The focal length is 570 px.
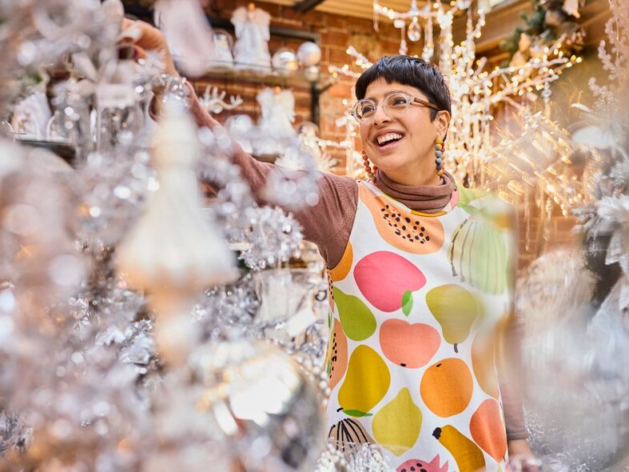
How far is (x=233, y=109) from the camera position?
2760 millimetres

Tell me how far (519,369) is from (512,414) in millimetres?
393

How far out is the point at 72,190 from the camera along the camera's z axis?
1.05 feet

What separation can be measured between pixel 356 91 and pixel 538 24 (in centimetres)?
156

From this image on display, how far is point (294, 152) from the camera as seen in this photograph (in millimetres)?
472

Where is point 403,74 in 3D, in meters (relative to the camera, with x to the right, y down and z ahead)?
(0.15, -0.28, 0.97)

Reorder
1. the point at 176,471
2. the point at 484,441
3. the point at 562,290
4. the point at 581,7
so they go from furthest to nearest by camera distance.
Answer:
the point at 581,7
the point at 484,441
the point at 562,290
the point at 176,471

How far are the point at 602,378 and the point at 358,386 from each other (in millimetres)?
523

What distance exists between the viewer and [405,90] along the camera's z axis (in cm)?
98

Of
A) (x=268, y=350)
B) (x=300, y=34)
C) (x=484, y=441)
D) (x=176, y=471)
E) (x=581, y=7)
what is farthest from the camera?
(x=300, y=34)

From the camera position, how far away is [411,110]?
968 mm

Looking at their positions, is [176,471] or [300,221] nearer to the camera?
[176,471]

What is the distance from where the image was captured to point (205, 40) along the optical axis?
390mm

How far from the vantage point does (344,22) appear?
2973mm

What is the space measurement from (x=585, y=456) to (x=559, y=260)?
0.16 metres

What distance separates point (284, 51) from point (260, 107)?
290 mm

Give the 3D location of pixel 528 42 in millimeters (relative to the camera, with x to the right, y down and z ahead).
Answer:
(863, -781, 2284)

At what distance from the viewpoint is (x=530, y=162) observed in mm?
603

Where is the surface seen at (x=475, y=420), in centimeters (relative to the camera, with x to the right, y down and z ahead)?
(25, 29, 88)

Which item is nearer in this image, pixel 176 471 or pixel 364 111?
pixel 176 471

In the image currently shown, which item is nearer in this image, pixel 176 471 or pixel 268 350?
pixel 176 471

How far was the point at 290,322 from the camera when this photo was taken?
112 cm

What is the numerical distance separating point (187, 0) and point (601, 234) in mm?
358
